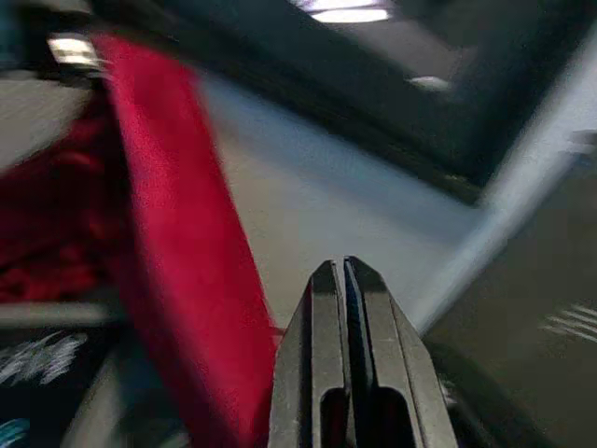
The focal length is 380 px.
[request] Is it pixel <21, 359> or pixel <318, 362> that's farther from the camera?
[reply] pixel <21, 359>
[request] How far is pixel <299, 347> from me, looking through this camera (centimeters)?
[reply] 7.4 cm
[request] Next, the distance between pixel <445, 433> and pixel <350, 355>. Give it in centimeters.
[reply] 2.3 cm
